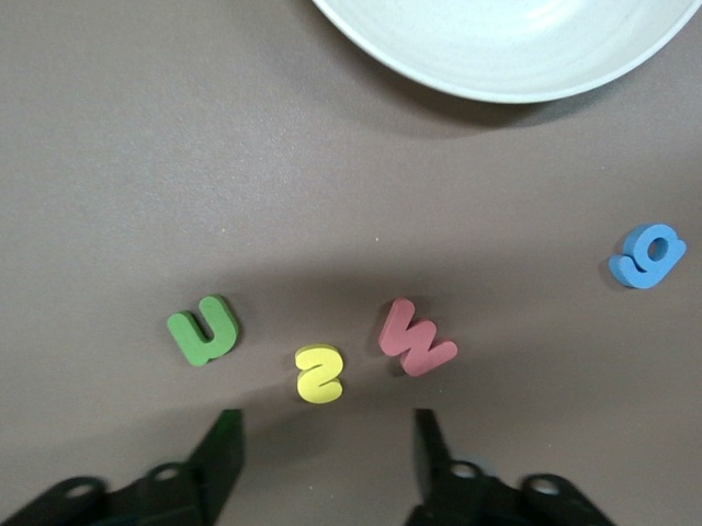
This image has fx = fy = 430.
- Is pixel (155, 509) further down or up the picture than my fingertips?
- Down
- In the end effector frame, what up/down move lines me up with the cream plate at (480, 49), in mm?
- 153mm up
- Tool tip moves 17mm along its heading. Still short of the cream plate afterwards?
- Yes
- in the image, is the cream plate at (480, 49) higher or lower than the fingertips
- Higher
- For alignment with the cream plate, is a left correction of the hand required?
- No
